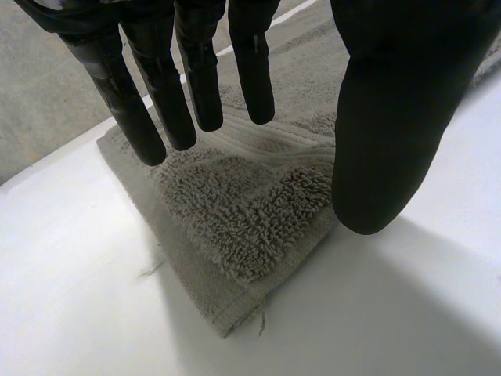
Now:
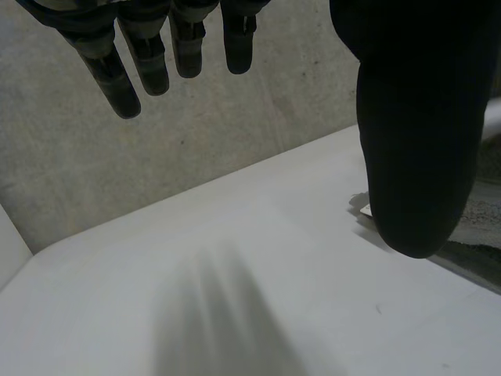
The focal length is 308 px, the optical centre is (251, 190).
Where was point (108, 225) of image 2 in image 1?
[68, 144]
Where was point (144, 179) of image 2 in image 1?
[93, 91]
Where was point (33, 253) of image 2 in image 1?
out of view
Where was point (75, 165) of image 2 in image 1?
[11, 85]
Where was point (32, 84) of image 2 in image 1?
out of view
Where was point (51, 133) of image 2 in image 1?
out of view
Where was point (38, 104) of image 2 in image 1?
out of view
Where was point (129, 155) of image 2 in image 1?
[69, 66]
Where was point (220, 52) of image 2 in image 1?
out of view
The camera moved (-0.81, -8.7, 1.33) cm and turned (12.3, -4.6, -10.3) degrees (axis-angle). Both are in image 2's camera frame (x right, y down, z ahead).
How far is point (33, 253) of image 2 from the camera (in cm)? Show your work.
Match in image 1: out of view, so can't triangulate
Estimated depth ≈ 61.8 cm
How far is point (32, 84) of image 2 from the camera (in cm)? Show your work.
Match in image 1: out of view, so can't triangulate
Estimated depth ≈ 56.0 cm
